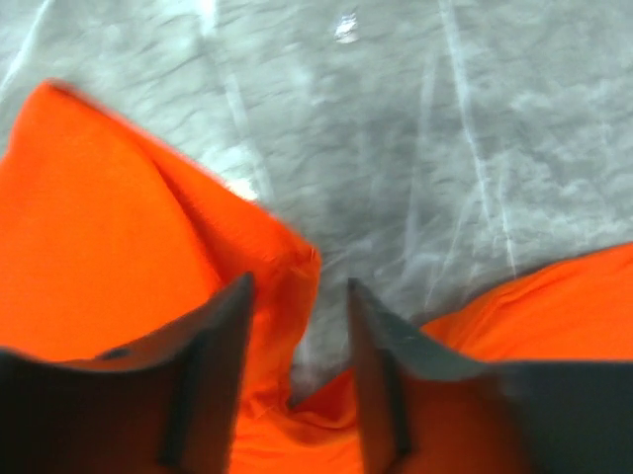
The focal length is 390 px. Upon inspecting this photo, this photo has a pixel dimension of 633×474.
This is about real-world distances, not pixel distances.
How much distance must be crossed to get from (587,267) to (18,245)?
0.263 m

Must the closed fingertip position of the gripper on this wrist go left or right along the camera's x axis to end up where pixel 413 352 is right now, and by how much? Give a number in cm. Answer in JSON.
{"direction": "right", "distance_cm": 2.6}

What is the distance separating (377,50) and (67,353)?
0.634 feet

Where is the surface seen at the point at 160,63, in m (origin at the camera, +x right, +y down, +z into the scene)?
(-0.065, -0.074, 0.161)

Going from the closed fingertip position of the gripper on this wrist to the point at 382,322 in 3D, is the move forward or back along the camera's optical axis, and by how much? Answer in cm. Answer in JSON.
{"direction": "back", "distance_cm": 5.2}

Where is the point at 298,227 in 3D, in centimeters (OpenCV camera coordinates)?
(-0.8, -0.5, 17.6)

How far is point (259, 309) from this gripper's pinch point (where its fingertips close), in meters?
0.034

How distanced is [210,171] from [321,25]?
0.259 feet

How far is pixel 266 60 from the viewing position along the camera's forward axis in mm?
164

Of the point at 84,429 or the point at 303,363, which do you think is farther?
the point at 303,363

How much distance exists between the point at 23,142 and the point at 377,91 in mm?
151

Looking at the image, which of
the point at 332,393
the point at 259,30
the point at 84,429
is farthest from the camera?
the point at 332,393

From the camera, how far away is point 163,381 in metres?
0.062

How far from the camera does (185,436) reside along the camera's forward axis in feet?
0.239

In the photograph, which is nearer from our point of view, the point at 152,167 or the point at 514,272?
the point at 152,167

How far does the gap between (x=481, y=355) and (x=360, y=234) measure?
0.082 metres

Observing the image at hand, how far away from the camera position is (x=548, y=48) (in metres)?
0.173

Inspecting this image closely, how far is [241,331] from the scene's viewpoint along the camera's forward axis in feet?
0.406

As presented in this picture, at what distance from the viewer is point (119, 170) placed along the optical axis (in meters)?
0.163

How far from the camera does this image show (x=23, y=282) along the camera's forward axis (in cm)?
16.7

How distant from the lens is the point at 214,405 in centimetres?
9.2

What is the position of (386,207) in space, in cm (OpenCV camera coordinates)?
(3.3, -1.5, 17.8)

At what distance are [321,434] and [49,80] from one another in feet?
0.633

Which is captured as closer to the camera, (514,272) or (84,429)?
(84,429)

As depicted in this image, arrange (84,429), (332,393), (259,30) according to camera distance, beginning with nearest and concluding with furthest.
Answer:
(84,429)
(259,30)
(332,393)

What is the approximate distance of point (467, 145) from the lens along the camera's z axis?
0.580 ft

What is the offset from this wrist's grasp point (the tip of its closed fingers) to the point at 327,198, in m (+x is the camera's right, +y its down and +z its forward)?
(0.012, -0.036, 0.026)
